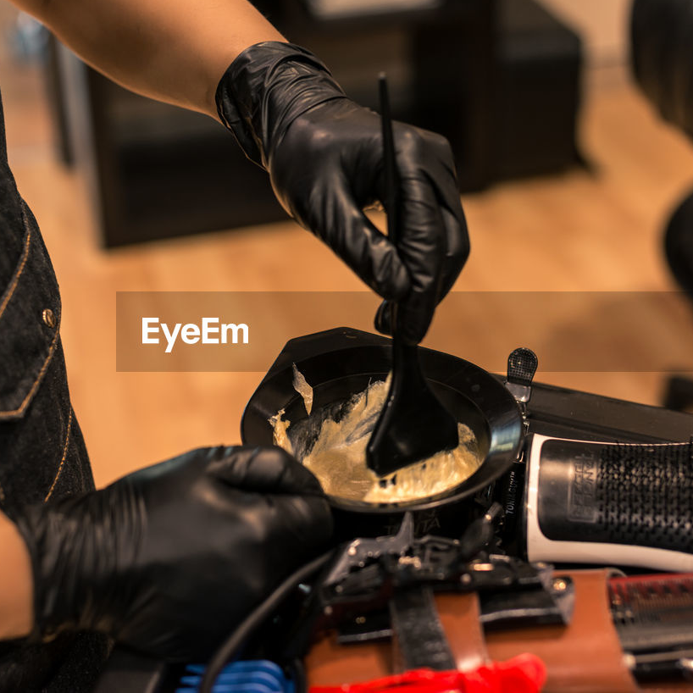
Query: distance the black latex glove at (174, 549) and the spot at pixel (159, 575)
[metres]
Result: about 0.015 m
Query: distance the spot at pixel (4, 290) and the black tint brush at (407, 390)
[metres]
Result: about 0.222 m
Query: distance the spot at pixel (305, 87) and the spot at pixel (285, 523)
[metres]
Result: about 0.283 m
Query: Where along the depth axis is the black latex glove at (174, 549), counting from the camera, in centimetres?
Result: about 74.4 cm
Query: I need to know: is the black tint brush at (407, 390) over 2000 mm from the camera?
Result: no
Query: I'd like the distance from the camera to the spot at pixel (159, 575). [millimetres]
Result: about 742 mm
